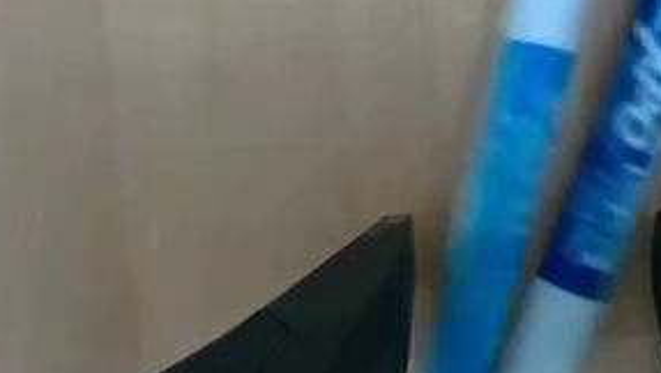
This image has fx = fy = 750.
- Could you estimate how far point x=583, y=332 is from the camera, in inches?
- approximately 3.8 inches
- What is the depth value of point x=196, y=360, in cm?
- approximately 6.8 centimetres
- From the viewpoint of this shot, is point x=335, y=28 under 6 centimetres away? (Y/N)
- N
